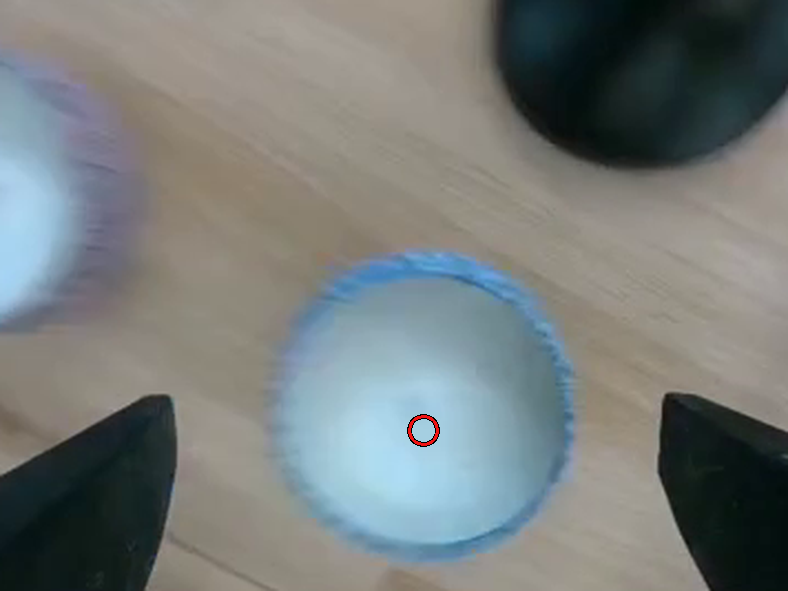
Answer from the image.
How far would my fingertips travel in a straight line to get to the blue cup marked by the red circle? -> approximately 3.4 centimeters
